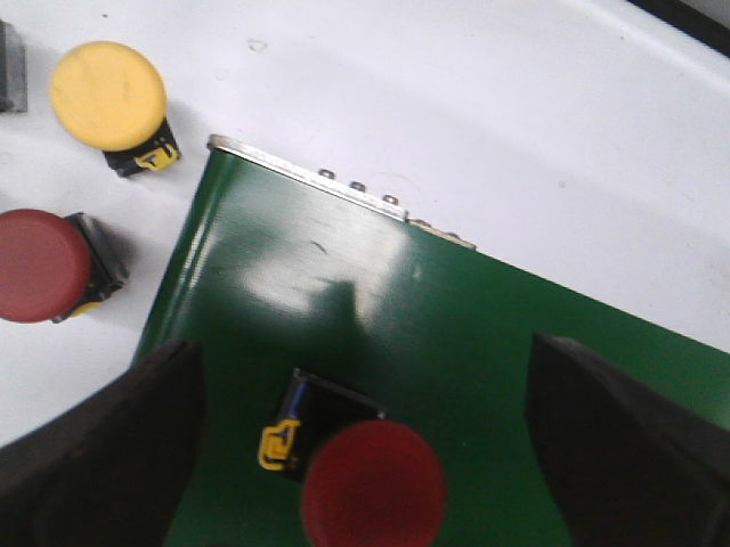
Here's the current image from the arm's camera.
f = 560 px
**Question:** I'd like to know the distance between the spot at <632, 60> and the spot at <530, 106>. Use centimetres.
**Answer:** 7 centimetres

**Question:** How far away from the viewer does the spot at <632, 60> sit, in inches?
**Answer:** 13 inches

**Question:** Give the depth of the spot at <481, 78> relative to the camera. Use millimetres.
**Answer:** 310 millimetres

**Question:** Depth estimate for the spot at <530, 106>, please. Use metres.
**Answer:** 0.32 metres

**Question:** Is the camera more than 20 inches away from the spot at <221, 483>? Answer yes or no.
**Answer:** No

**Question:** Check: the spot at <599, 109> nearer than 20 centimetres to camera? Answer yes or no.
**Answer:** No

